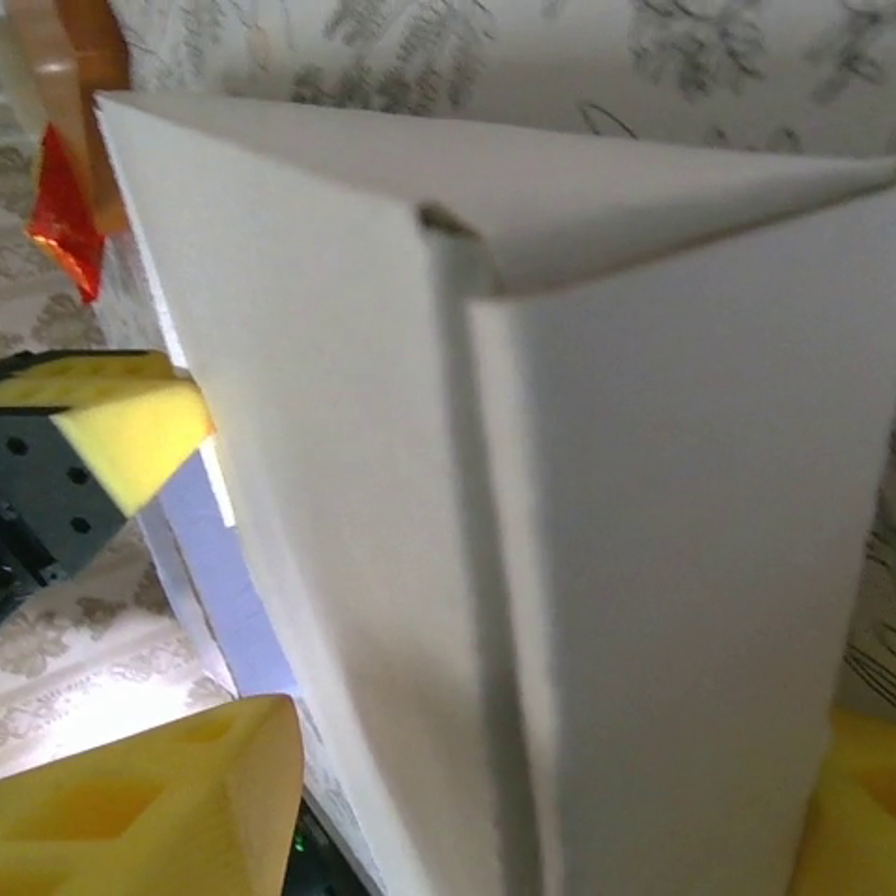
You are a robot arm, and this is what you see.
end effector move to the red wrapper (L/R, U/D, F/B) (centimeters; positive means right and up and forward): [-21.7, +1.6, +30.7]
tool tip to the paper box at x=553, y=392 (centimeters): 6.6
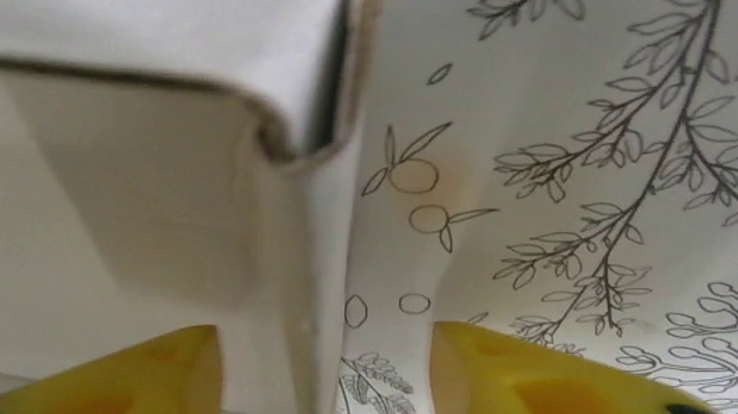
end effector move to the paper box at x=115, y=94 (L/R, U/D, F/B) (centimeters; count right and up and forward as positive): [-2.6, +4.9, -0.6]
